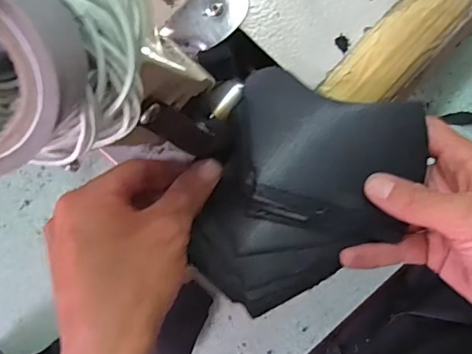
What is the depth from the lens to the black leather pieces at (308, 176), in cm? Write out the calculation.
Opposite edges: (324, 97), (253, 316)
Actual size across the view: about 14.0 cm
Size in pixels = sqrt((324 - 253)^2 + (316 - 97)^2) = 230 px
Focal length: about 470 px
Depth = focal length * actual size / size in pixels = 470 * 14.0 / 230 = 28.6 cm
